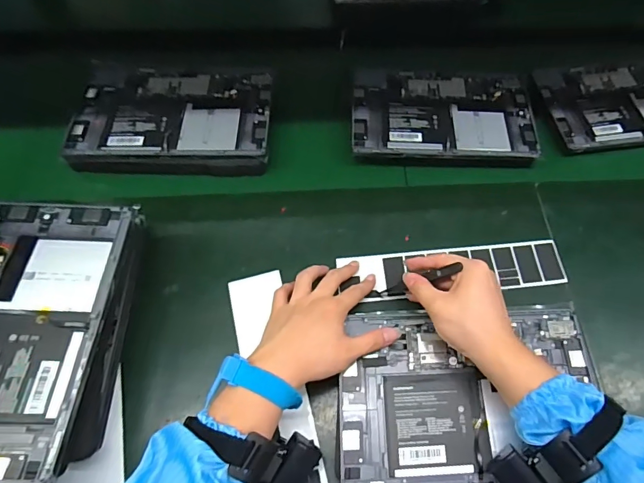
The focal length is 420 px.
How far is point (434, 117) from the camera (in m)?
0.586
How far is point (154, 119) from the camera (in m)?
0.565
